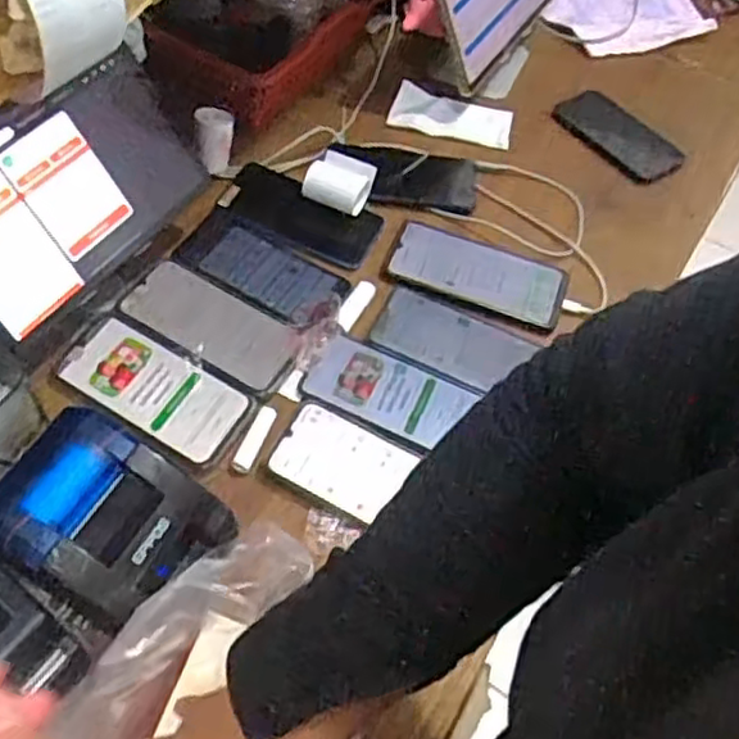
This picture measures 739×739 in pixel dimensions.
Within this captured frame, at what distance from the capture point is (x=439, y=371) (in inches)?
29.62

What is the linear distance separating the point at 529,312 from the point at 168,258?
34.7cm

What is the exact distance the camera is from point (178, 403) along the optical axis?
2.299ft

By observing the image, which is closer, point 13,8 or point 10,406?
point 13,8

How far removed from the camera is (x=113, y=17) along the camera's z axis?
0.425 m

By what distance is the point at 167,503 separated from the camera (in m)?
0.589

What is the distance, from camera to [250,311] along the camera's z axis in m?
0.768

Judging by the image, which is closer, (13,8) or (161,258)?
(13,8)

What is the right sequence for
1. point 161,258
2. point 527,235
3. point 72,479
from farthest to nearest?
point 527,235, point 161,258, point 72,479

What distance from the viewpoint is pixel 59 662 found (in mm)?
525

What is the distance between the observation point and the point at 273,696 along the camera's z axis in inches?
16.48

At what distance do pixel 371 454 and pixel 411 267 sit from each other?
203 millimetres

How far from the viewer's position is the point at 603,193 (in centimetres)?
93.5

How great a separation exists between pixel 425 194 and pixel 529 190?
123mm

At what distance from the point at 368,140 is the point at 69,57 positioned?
52.5 cm

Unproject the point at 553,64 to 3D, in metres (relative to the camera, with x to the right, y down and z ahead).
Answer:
(0.233, -0.386, 1.039)

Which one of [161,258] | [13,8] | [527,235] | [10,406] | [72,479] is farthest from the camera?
[527,235]

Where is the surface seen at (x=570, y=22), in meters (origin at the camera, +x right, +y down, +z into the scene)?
(0.263, -0.454, 1.070)

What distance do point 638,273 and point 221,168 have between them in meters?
0.485

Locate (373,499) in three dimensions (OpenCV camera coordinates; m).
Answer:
(0.003, 0.103, 0.673)

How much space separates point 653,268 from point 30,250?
26.41 inches

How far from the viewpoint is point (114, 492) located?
578 millimetres

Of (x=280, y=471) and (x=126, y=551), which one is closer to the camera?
(x=126, y=551)
